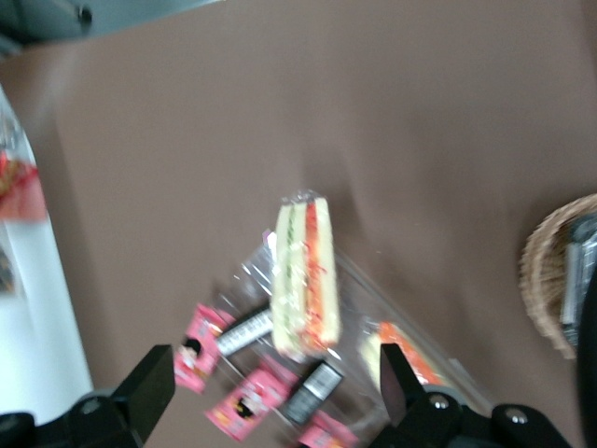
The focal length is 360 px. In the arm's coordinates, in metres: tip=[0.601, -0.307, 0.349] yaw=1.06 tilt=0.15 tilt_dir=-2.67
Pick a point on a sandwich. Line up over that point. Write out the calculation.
Sandwich: at (304, 275)
Spot straight below the gripper: (311, 283)
Offset right in the image ≈ -0.007 m
Offset up in the image ≈ 0.006 m
Image right, in the arm's axes = (cos(yaw), sin(yaw)) = (cos(1.06), sin(1.06)) = (0.489, 0.872)
Image up, in the arm's axes = (-sin(yaw), cos(yaw)) = (-0.872, 0.489)
Move = offset right × image right + offset up × image up = -0.007 × (0.489, 0.872) + 0.006 × (-0.872, 0.489) = (-0.009, -0.003) m
Goal = tip + move = (0.601, -0.307) + (-0.009, -0.003) = (0.592, -0.310) m
Distance to move = √((-0.009)² + (-0.003)²) = 0.009 m
Lined up before the move (within 0.02 m)? 0.009 < 0.02, so yes
